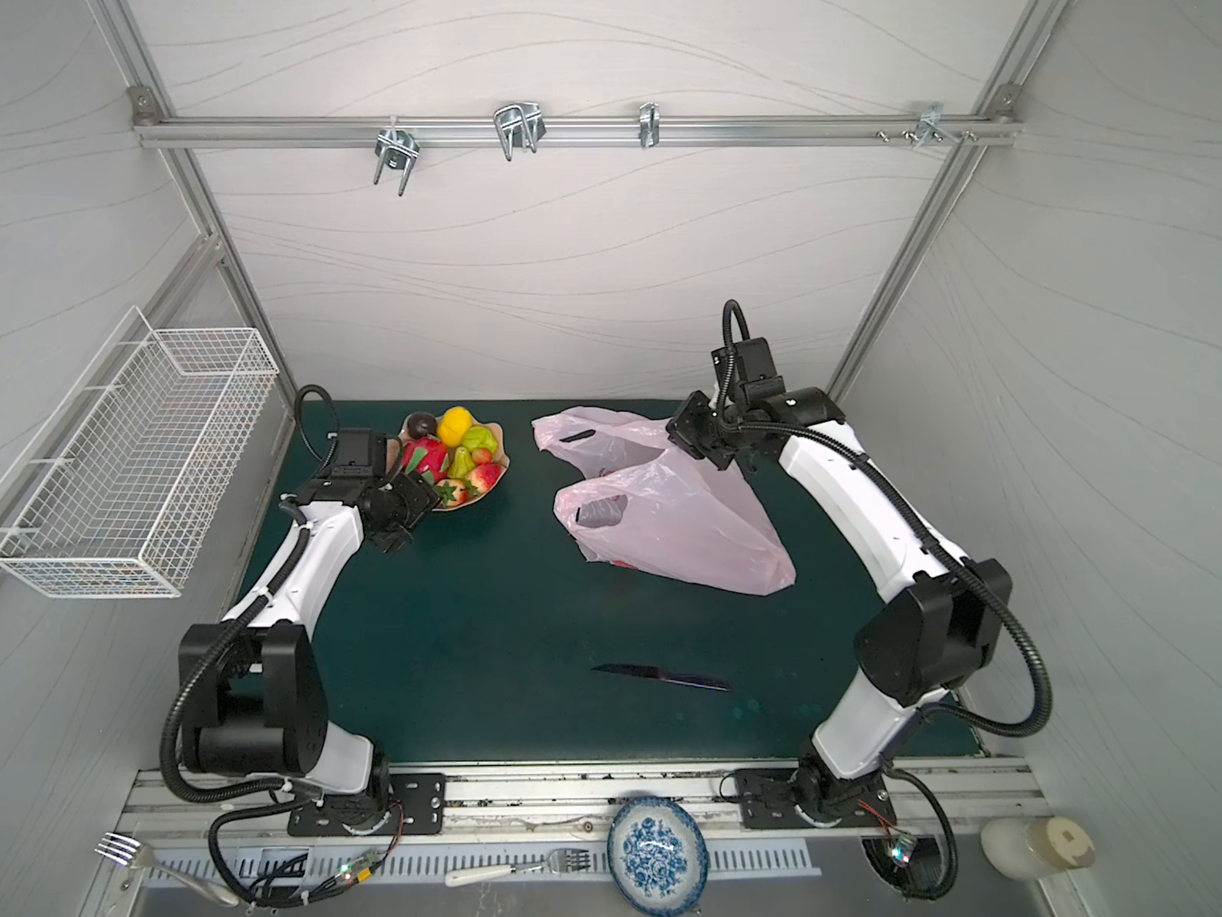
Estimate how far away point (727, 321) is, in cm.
66.7
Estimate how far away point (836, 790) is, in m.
0.650
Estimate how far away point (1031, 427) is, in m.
0.775
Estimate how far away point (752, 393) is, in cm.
64.9
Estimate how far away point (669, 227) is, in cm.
96.6
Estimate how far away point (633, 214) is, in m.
0.949
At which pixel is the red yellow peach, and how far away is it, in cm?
(488, 473), 103.0 cm
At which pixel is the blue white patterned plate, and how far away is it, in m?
(658, 856), 0.708 m
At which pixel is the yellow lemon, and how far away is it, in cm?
(456, 423), 109.6 cm
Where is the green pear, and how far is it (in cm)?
(461, 467), 104.4 cm
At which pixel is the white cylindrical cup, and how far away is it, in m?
(1024, 848), 0.666 m
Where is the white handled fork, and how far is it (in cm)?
(559, 859), 71.4 cm
